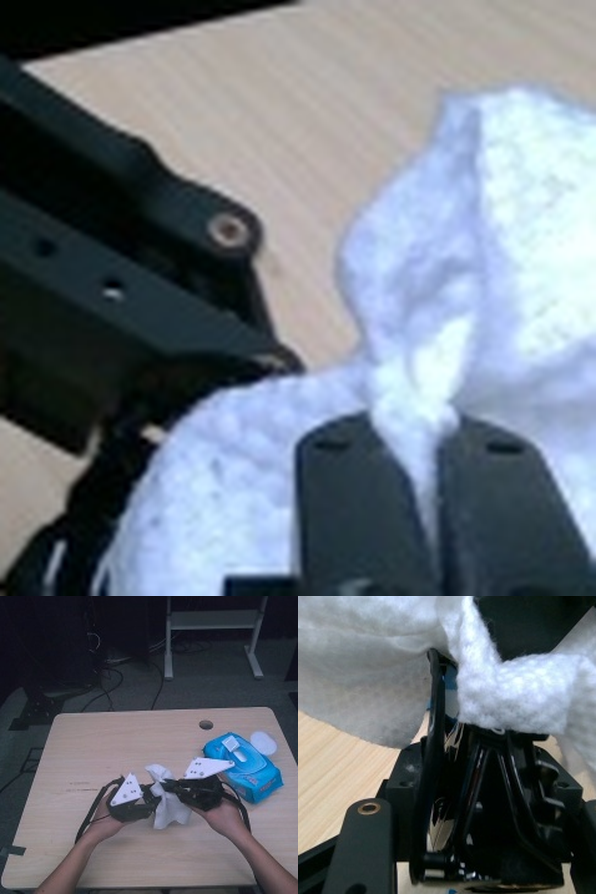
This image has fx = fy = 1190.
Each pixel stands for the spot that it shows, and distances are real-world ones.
est. distance the point at <418, 374> to the point at <13, 265>:
7 cm
camera depth of the white wipe at pixel <582, 314>:
11 cm
the point at <271, 527> z-depth:
11 cm
camera range to the point at <549, 182>:
11 cm
spatial distance the white wipe at pixel <582, 314> to the point at <35, 494>:
23 cm
the point at <418, 374> z-depth:
11 cm
